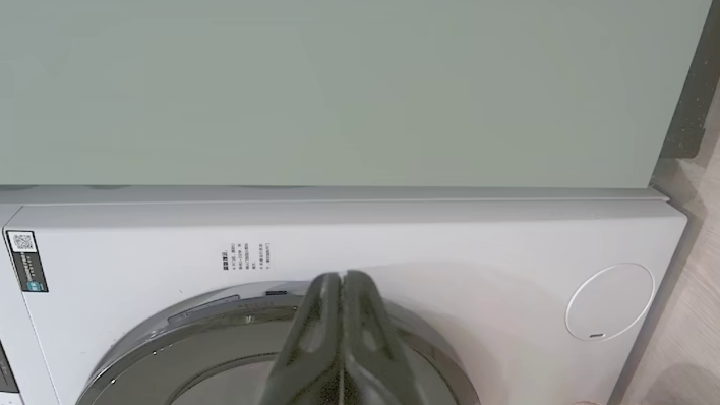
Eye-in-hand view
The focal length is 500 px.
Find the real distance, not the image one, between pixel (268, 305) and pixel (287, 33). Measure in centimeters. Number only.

25.5

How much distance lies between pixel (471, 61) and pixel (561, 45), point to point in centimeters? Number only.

8.7

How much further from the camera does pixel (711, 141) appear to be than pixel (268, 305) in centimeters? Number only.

10.3

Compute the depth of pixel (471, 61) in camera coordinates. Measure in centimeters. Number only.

47.6

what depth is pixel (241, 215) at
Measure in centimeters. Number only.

49.4

